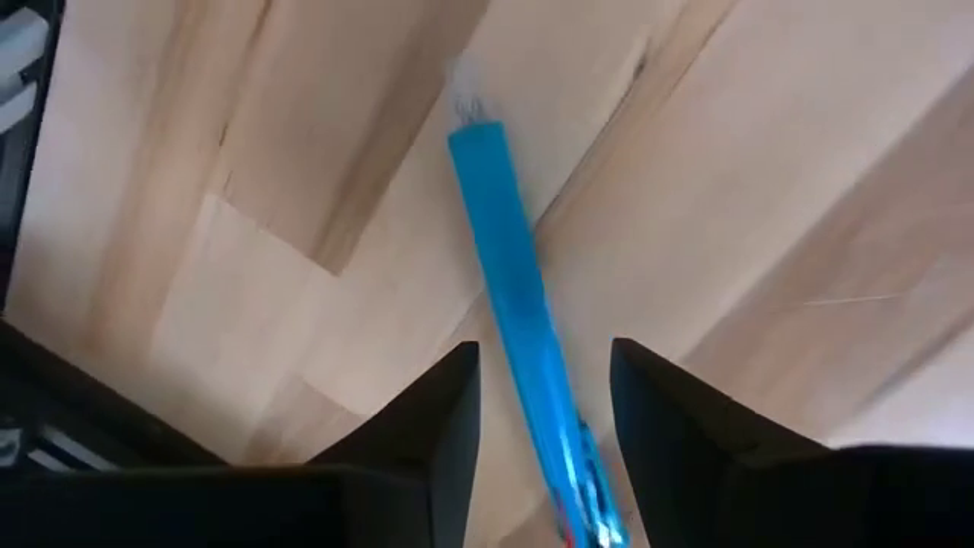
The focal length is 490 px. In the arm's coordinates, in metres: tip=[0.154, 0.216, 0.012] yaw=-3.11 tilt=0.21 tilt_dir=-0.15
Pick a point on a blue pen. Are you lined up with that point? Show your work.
Blue pen: at (518, 311)
Where the gripper would land: (552, 333)
Offset right in the image ≈ -0.008 m
Offset up in the image ≈ 0.006 m
Image right, in the arm's axes = (cos(yaw), sin(yaw)) = (cos(-3.11), sin(-3.11)) = (-1.000, -0.032)
Image up, in the arm's axes = (-sin(yaw), cos(yaw)) = (0.032, -1.000)
Move = offset right * image right + offset up * image up = -0.008 * (-1.000, -0.032) + 0.006 * (0.032, -1.000) = (0.008, -0.006) m
Target = tip + move = (0.154, 0.216) + (0.008, -0.006) = (0.162, 0.210) m
Distance to move = sqrt(0.008^2 + (-0.006)^2) = 0.010 m
Lined up (within 0.02 m)? 0.010 < 0.02, so yes
